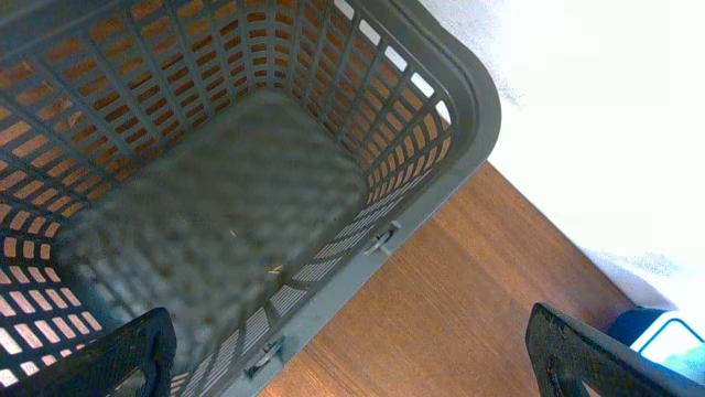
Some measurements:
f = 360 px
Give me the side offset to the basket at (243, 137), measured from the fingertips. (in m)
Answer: left 0.152
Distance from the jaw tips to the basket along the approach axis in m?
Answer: 0.408
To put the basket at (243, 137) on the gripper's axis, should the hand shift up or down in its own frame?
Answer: down
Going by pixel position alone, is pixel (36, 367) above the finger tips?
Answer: no
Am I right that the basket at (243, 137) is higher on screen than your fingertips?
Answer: yes
